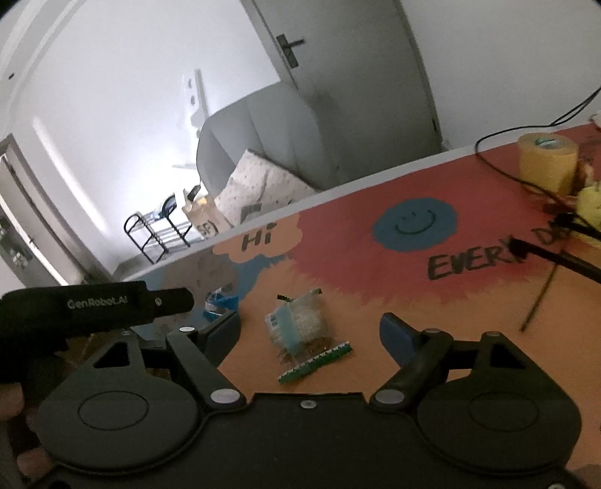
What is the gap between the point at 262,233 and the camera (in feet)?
1.34

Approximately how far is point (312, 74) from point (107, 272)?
104.07 inches

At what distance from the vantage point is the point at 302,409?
0.175ft

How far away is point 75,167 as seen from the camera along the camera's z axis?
178.9cm

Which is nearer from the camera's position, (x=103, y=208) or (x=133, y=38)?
(x=133, y=38)

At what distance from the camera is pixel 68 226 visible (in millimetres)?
1995

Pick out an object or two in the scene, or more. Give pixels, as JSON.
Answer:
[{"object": "clear snack pack", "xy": [301, 327]}]

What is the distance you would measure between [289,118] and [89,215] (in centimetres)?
246.0

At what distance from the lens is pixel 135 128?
163.3 cm

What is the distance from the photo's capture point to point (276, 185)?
36.38 inches

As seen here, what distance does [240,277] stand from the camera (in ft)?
1.14

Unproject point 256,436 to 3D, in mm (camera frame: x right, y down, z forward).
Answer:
(-10, 36, 44)

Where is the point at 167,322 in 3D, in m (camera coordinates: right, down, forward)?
(-0.191, 0.101, 0.336)

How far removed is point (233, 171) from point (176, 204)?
98.4cm

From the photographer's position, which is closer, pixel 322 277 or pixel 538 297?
pixel 538 297

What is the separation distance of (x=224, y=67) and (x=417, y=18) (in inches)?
46.98

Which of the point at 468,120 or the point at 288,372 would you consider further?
the point at 468,120

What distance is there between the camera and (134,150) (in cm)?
174.1
